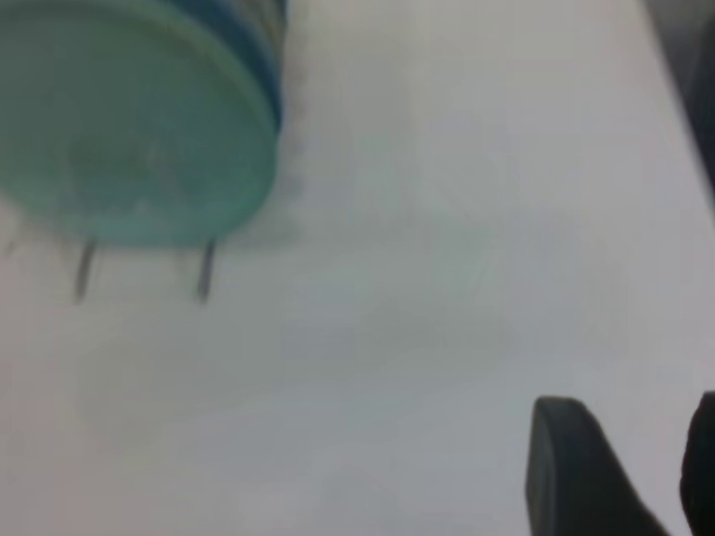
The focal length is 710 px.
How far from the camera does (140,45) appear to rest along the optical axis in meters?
0.363

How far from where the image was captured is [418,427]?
0.453 meters

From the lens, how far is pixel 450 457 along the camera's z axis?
444 millimetres

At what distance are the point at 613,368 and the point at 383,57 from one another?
31.6 centimetres

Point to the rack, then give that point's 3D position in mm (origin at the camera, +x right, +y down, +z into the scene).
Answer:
(206,272), at (-107, 3, 506)

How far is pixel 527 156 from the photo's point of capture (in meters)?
0.559

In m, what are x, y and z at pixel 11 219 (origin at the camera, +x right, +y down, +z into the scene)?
(-0.254, -0.036, 0.526)

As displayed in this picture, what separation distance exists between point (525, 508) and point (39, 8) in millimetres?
379

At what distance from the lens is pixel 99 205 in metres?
0.470

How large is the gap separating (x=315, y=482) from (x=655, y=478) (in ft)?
0.677

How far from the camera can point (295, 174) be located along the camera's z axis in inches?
21.61

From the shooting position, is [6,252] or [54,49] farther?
[6,252]

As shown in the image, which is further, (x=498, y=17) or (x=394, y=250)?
(x=498, y=17)

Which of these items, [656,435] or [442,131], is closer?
[656,435]

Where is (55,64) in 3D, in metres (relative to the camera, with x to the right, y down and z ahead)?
(-0.157, -0.107, 0.375)

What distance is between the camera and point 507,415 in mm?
458

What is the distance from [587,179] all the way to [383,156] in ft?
0.510

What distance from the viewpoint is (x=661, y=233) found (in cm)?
52.7
